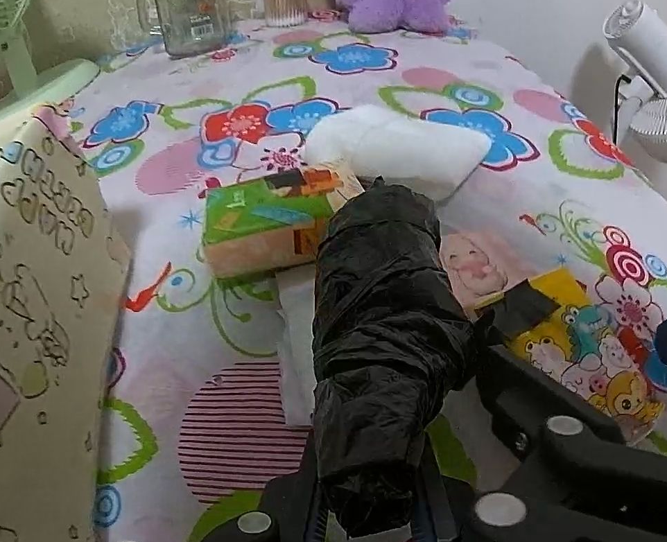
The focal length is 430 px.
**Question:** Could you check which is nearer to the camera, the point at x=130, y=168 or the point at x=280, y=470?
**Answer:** The point at x=280, y=470

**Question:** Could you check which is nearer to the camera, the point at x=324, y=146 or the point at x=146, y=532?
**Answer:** The point at x=146, y=532

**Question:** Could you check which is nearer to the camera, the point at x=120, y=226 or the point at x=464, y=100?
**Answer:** The point at x=120, y=226

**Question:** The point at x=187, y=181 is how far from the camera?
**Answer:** 247 millimetres

